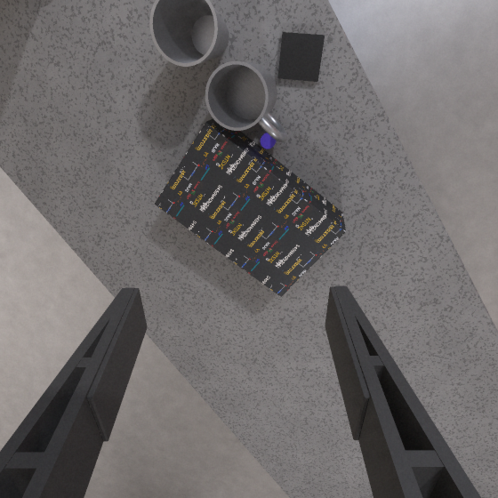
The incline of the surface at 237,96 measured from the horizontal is 0°.
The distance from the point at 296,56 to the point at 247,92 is 6.9 centimetres.
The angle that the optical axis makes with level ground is 63°.
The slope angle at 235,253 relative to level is 0°.
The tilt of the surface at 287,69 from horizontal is 0°.
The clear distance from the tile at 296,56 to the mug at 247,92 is 0.5 centimetres.
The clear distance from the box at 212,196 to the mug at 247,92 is 1.0 centimetres.
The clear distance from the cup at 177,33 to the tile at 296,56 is 6.1 centimetres.
